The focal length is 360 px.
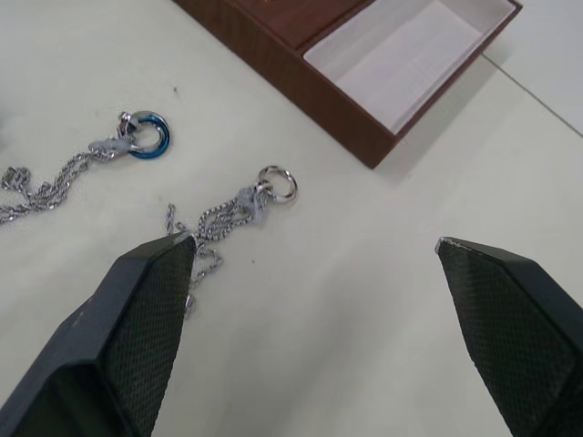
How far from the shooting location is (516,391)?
0.230 feet

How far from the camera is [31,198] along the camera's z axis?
5.63 inches

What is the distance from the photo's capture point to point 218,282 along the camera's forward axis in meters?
0.147

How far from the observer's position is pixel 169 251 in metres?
0.082

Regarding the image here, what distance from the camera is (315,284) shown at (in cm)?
15.5

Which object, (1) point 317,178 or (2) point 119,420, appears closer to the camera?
(2) point 119,420

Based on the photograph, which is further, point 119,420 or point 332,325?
point 332,325

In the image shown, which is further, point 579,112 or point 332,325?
point 579,112

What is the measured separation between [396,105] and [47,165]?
17.8cm

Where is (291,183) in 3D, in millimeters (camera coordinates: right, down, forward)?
(1, -16, 170)

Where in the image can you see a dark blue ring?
(145,137)

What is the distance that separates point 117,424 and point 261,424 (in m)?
0.081

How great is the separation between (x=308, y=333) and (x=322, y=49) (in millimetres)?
159

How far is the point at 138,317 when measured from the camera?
0.213ft

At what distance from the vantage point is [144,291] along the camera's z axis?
68mm

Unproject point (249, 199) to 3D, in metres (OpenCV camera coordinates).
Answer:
(-0.019, -0.008, 0.163)

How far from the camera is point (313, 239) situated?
16.2 cm

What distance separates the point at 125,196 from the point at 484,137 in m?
0.198
